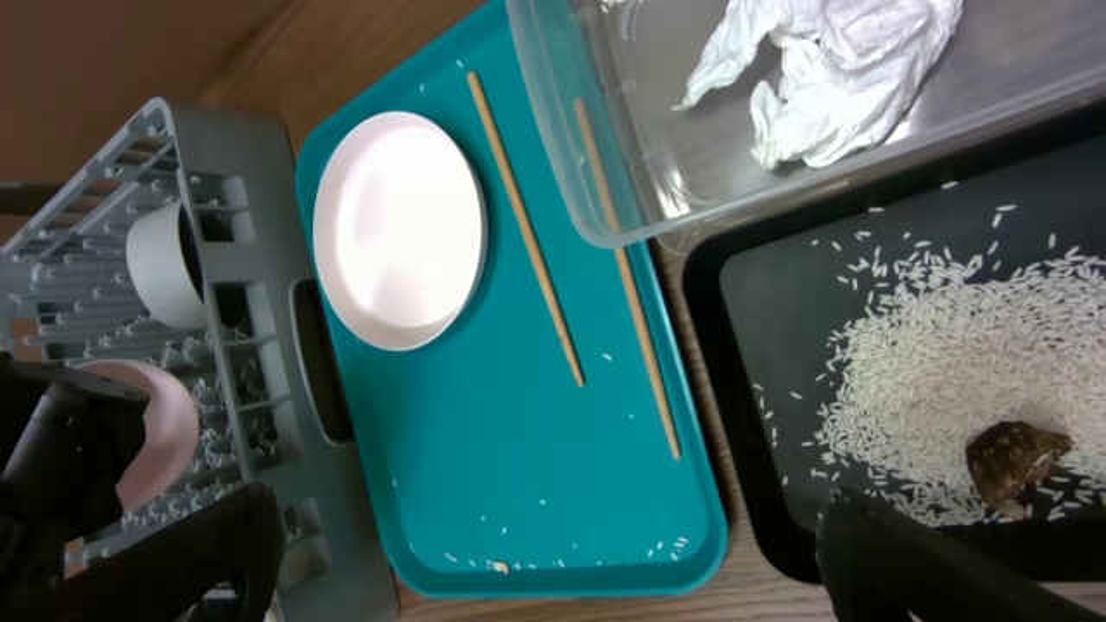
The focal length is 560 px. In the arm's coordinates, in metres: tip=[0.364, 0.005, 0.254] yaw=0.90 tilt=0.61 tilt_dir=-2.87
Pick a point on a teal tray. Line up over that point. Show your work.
Teal tray: at (524, 474)
Going straight down, the gripper lands at: (775, 338)
Offset right in the image ≈ -0.171 m
Offset up in the image ≈ -0.114 m
Image right, in the arm's axes = (cos(yaw), sin(yaw)) = (cos(0.90), sin(0.90)) = (0.622, 0.783)
Image up, in the arm's axes = (-sin(yaw), cos(yaw)) = (-0.783, 0.622)
Move = offset right × image right + offset up × image up = -0.171 × (0.622, 0.783) + (-0.114) × (-0.783, 0.622) = (-0.017, -0.205) m
Target = tip + move = (0.364, 0.005) + (-0.017, -0.205) = (0.347, -0.200) m
Distance to move = √((-0.017)² + (-0.205)²) = 0.206 m
Lined up already (within 0.02 m)? 0.206 ≥ 0.02, so no
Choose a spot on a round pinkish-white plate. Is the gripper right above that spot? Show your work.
Round pinkish-white plate: at (401, 225)
Going straight down, the gripper lands at: (775, 338)
Offset right in the image ≈ -0.291 m
Offset up in the image ≈ 0.072 m
Image right, in the arm's axes = (cos(yaw), sin(yaw)) = (cos(0.90), sin(0.90)) = (0.622, 0.783)
Image up, in the arm's axes = (-sin(yaw), cos(yaw)) = (-0.783, 0.622)
Move = offset right × image right + offset up × image up = -0.291 × (0.622, 0.783) + 0.072 × (-0.783, 0.622) = (-0.237, -0.183) m
Target = tip + move = (0.364, 0.005) + (-0.237, -0.183) = (0.127, -0.178) m
Distance to move = √((-0.237)² + (-0.183)²) = 0.299 m
Lined up (within 0.02 m)? 0.299 ≥ 0.02, so no
